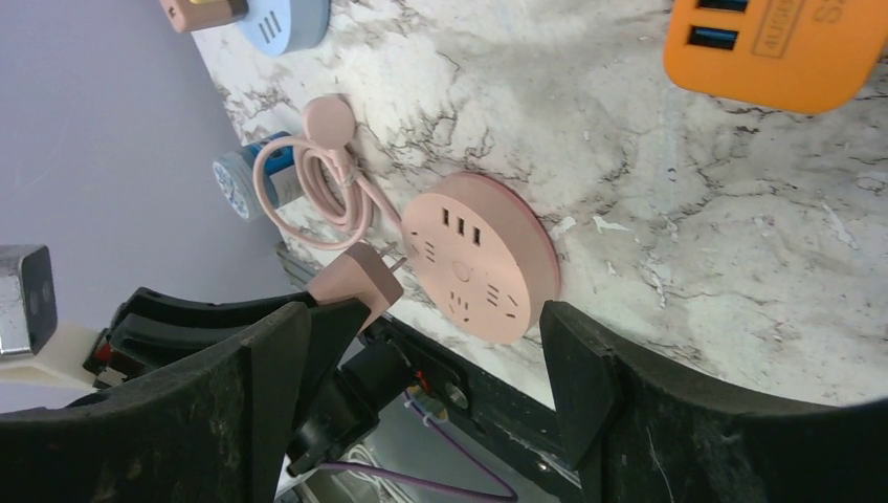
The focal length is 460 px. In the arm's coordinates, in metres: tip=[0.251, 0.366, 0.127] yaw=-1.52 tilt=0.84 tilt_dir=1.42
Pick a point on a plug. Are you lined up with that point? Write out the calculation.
Plug: pixel (356, 277)
Going straight down, the gripper lands at: (609, 184)
Gap right in the picture ~ -0.101 m
Gap up in the picture ~ -0.078 m
Picture right, in the arm's axes = (cos(yaw), sin(yaw)) = (cos(-1.52), sin(-1.52)) = (0.051, -0.999)
Picture up, in the arm's axes = (-sin(yaw), cos(yaw)) = (0.999, 0.051)
Move = gap right * picture right + gap up * picture up = -0.101 * (0.051, -0.999) + (-0.078) * (0.999, 0.051) = (-0.083, 0.097) m
New position = tip + move = (0.251, 0.366) + (-0.083, 0.097) = (0.168, 0.463) m
Distance to move = sqrt((-0.083)**2 + 0.097**2) = 0.128 m
Lined up (within 0.02 m)? 0.128 >= 0.02, so no
